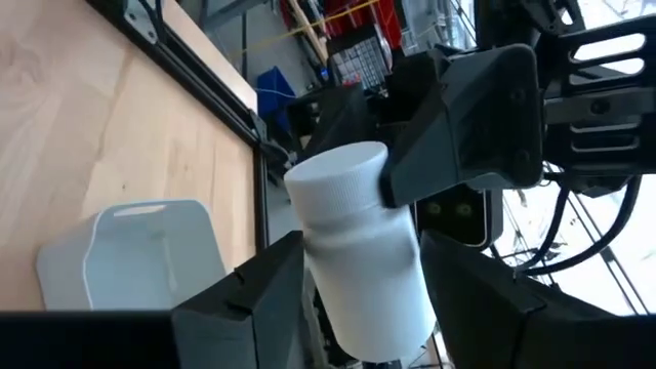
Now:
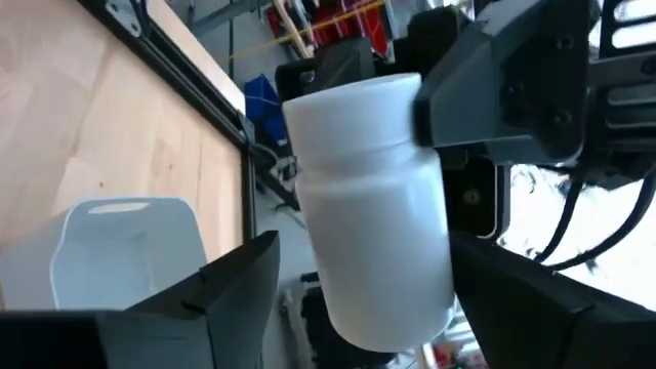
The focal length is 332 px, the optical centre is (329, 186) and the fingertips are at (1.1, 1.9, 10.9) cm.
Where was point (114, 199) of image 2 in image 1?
[136, 203]
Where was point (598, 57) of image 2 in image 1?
[558, 94]
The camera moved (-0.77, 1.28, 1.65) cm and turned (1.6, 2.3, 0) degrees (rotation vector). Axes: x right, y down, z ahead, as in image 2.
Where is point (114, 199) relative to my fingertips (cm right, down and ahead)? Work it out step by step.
Match in image 1: (136, 203)
Lens distortion: small
Without the rotation = (136, 203) rotated by (-1.6, -2.3, 0) degrees = (117, 213)
Disparity in y = 213 - 199 = 14 px
Pixels from centre = 213 - 186 = 27 px
Depth = (focal length · move down - pixels from centre · move ahead) / disparity = (332 · 1.28 - 27 · 1.65) / 14 = (424.96 - 44.55) / 14 = 380.41 / 14 = 27.2 cm
Right of the camera ≈ -17.8 cm
Down from the camera ≈ 1.1 cm
From the fingertips = (right, down, depth) - fingertips = (-17.8, 1.1, 27.2) - (1.1, 1.9, 10.9) = (-18.9, -0.8, 16.3) cm
If I closed now, would that point be between the fingertips? no
